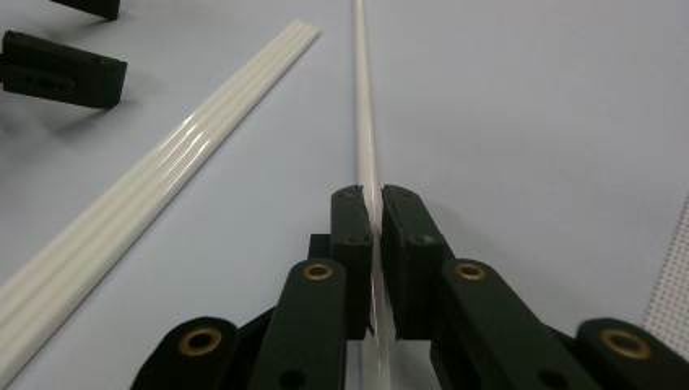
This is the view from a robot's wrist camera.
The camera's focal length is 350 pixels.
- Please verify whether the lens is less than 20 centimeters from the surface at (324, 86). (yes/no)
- Yes
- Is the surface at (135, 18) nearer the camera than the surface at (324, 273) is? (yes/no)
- No
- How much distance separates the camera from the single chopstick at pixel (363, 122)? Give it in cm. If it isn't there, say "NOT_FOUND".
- Depth: 13.9 centimeters.
